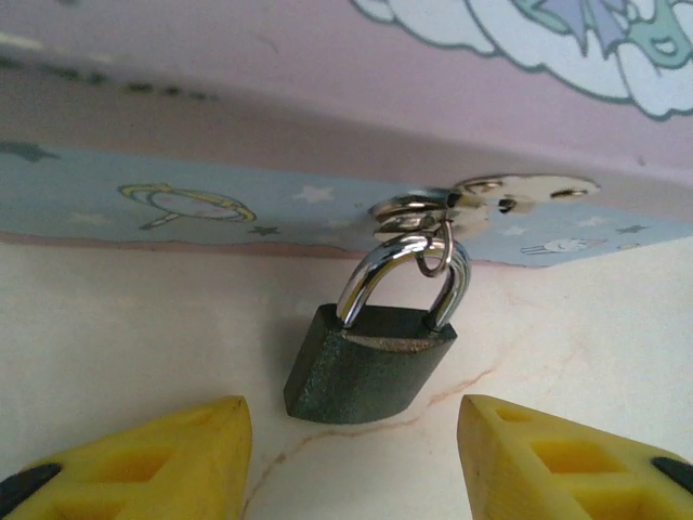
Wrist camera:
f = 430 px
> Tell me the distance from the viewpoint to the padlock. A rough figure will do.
Its depth is about 86 millimetres.
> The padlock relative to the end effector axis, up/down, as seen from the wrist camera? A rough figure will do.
Nudge it 17 millimetres up.
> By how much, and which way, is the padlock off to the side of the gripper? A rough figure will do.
Maybe 2 millimetres right.
